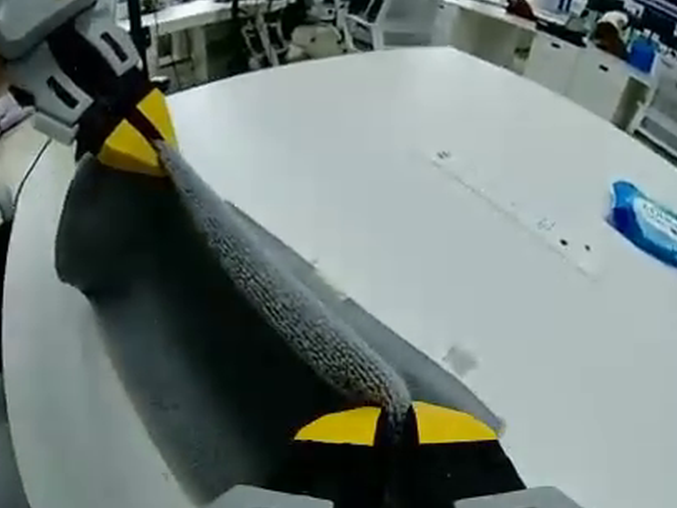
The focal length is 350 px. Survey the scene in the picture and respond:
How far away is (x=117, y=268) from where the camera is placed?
25.8 centimetres

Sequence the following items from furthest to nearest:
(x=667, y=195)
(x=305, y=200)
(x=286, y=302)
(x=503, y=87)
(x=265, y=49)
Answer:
(x=265, y=49) → (x=503, y=87) → (x=667, y=195) → (x=305, y=200) → (x=286, y=302)

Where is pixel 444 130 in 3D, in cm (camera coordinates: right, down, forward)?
(16.1, -19.2, 50.5)

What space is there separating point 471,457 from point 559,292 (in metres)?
0.28

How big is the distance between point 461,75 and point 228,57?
7.761 ft

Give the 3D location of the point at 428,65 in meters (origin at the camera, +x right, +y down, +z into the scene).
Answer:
(0.209, -0.464, 0.759)

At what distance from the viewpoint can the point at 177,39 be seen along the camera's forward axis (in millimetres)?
2520

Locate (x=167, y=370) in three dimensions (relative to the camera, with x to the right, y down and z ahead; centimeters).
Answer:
(-13.1, 8.6, 23.2)

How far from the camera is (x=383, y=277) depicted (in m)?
0.30

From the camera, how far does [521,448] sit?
0.634 feet

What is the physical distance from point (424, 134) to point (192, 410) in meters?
0.46

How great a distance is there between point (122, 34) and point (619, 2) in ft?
20.91

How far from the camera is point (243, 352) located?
24.7 centimetres

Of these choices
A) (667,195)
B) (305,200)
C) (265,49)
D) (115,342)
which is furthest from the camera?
(265,49)

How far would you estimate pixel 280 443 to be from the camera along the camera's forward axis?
0.665 feet

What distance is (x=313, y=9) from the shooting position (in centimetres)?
330.2

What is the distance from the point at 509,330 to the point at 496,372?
0.141 feet

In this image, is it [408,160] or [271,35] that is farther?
[271,35]

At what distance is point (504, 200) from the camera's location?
0.39 m

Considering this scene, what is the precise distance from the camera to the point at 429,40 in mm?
1961

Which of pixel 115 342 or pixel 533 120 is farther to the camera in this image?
pixel 533 120

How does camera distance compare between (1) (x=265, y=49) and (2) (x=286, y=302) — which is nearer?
(2) (x=286, y=302)

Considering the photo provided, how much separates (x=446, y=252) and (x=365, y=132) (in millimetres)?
247
